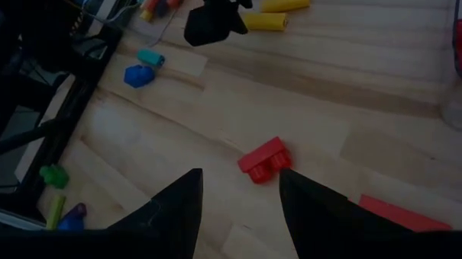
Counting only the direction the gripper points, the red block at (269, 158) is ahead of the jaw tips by 0.189 metres.
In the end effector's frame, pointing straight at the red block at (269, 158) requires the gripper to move down.
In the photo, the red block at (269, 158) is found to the right of the gripper.
